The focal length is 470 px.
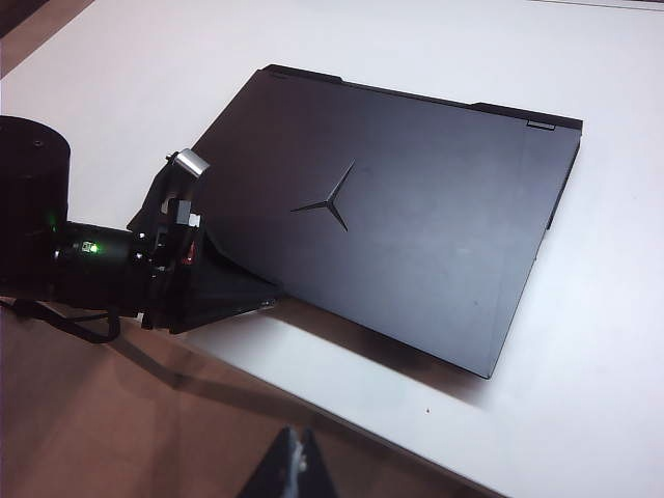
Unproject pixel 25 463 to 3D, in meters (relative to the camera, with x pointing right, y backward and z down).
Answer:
(-0.781, -1.175, 0.539)

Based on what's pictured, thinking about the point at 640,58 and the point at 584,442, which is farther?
the point at 640,58

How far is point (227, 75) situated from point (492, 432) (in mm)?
520

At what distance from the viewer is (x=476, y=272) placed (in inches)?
14.33

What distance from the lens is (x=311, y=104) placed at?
1.681ft

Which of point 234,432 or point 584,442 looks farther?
point 234,432

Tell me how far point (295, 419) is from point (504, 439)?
0.864 meters

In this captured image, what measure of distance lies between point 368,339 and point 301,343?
0.182 feet

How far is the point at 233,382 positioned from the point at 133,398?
26.9cm

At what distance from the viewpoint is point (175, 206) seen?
321mm

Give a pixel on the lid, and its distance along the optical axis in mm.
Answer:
[394,218], 408 mm

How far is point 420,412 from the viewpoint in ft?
1.114

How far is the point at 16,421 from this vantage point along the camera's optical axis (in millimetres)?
1245

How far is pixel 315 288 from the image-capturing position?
38.4cm

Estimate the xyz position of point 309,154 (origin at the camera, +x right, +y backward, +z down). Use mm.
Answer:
(-28, -472, -94)

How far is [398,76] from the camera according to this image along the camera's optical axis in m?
0.552

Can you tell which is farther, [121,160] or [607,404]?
[121,160]

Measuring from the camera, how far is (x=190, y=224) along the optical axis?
1.046 ft
